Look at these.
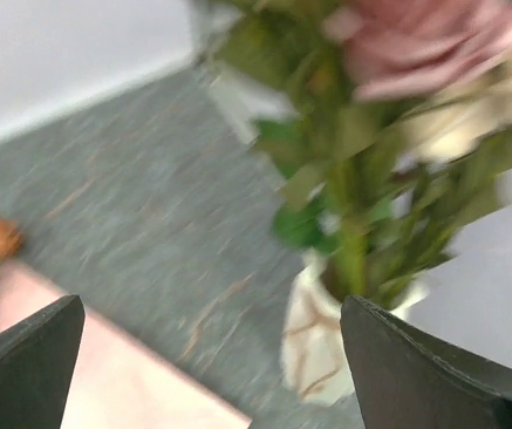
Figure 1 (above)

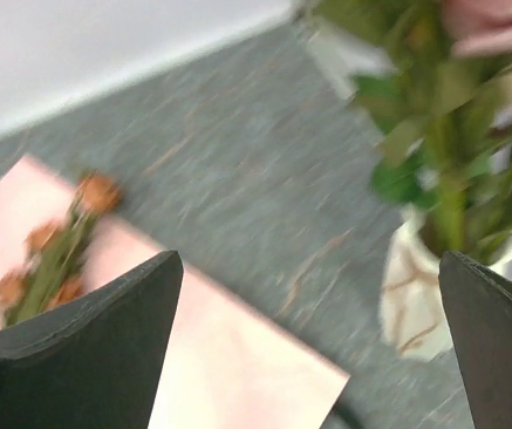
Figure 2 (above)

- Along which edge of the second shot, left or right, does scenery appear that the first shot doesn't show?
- left
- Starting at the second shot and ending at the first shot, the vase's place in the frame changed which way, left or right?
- left
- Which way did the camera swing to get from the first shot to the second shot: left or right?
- left
